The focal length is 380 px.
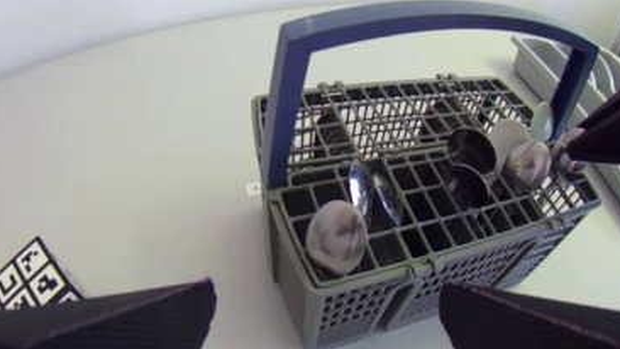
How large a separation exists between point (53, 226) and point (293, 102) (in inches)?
11.50

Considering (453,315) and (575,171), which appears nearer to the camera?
(453,315)

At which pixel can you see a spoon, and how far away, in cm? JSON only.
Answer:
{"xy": [531, 166], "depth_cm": 21.0}

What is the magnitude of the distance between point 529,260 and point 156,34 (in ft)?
1.920

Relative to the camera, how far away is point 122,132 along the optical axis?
0.399m

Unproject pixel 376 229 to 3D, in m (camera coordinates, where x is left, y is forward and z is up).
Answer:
(-0.034, 0.190, -0.028)

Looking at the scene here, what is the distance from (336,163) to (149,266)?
0.187 m

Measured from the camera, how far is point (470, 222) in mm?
205

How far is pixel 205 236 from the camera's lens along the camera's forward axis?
319mm

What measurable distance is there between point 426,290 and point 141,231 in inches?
9.55

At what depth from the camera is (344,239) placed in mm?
171

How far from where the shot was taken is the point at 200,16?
0.591 meters

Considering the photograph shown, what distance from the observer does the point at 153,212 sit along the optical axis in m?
0.332

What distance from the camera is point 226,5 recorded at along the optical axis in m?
0.596

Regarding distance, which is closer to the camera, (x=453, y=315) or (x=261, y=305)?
(x=453, y=315)

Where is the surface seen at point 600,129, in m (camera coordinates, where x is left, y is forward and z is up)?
(-0.181, 0.189, 0.031)

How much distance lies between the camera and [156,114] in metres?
0.421

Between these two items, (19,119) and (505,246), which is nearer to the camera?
(505,246)
